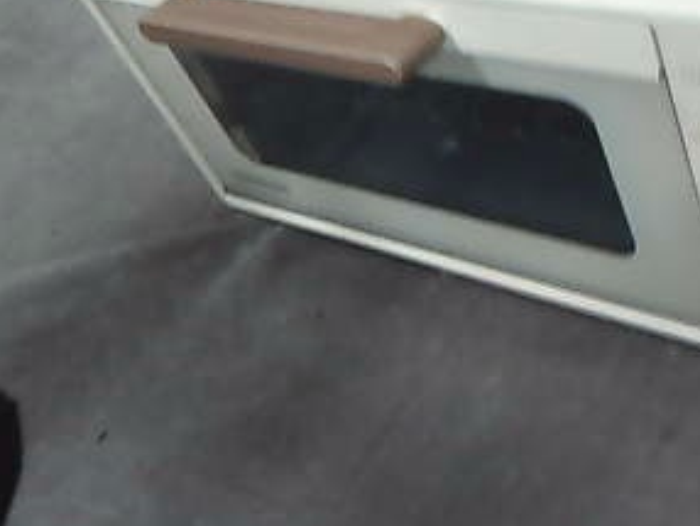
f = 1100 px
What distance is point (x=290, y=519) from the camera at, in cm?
It's 49.5 cm away.
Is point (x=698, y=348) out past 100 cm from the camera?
no
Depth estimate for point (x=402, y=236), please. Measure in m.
Looks like 0.537 m.
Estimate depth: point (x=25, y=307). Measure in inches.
It's 26.0 in away.
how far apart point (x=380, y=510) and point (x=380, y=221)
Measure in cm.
13.9 cm
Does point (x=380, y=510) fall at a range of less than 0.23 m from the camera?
no
